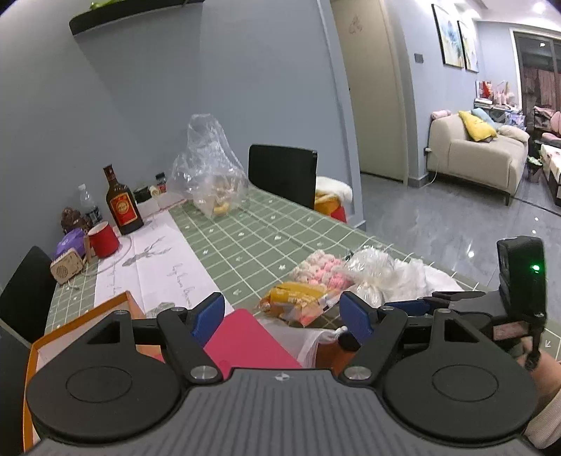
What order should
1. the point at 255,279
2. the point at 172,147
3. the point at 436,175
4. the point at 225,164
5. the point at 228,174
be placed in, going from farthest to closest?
the point at 436,175 > the point at 172,147 > the point at 225,164 > the point at 228,174 > the point at 255,279

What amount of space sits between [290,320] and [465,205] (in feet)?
7.31

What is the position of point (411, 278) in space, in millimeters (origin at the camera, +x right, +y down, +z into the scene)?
(169, 58, 311)

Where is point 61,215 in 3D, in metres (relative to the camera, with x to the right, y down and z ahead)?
(-0.863, -0.073, 0.746)

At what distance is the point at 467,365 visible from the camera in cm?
5.2

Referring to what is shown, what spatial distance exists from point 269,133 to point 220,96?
30.0 cm

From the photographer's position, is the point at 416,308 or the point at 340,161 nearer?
the point at 416,308

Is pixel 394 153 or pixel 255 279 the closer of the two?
pixel 255 279

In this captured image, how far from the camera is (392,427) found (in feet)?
0.13

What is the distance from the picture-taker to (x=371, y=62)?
2.04 m

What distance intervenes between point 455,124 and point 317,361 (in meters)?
2.76

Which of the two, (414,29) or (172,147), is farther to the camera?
(414,29)

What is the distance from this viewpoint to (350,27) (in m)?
1.98

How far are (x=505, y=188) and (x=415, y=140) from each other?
96.3 cm

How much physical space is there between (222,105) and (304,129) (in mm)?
465

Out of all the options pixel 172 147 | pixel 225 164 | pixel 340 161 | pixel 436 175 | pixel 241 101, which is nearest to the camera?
pixel 225 164

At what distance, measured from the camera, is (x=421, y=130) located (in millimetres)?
2084

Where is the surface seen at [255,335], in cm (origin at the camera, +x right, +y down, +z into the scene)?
(-2.4, 8.7, 21.5)

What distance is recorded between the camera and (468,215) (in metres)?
1.72

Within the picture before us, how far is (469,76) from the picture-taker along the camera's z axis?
2520 mm

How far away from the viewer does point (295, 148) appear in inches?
29.65

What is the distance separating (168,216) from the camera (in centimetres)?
84.6

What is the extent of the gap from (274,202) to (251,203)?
74 mm
